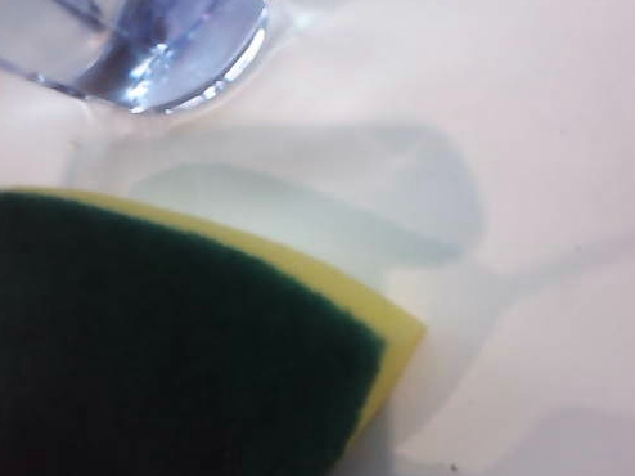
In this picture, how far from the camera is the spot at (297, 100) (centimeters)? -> 11.1 centimeters
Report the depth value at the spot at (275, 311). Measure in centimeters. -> 9.4 centimeters
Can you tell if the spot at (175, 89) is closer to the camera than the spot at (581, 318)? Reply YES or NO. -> NO
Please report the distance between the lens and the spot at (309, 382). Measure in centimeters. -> 9.3 centimeters
